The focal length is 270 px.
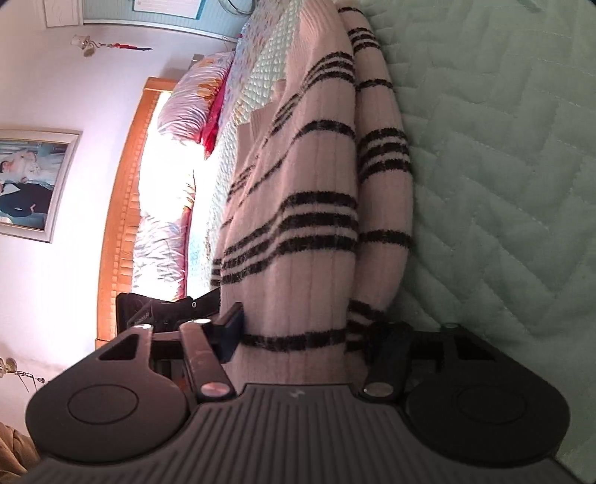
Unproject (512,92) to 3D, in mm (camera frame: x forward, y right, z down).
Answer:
(70, 81, -57)

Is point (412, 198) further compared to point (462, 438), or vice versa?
point (412, 198)

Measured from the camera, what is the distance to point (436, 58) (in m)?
0.11

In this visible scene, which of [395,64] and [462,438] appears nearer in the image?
[462,438]

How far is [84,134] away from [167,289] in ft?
4.33

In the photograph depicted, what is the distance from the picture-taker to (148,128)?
55.13 inches

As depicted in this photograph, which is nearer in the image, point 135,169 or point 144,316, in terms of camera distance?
point 144,316

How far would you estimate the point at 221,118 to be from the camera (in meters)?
1.05

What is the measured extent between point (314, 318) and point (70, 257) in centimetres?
173.5

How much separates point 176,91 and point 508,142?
1483 millimetres

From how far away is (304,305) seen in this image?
103 mm

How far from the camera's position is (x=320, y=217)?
0.351 ft

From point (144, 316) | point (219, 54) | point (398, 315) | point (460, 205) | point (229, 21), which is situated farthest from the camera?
point (229, 21)

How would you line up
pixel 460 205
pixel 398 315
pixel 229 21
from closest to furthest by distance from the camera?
pixel 460 205 < pixel 398 315 < pixel 229 21

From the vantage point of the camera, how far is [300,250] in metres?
0.11

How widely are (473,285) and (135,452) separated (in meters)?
0.11

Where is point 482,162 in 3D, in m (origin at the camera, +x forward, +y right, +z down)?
(0.086, 0.070, -0.030)

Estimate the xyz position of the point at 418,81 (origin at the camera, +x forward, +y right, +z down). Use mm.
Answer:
(119, 63, -84)

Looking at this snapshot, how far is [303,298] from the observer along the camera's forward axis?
0.10 m

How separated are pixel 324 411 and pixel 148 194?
3.996ft

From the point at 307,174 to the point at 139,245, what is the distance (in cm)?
115.2

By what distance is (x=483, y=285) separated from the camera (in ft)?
0.27

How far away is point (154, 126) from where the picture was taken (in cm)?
112.3
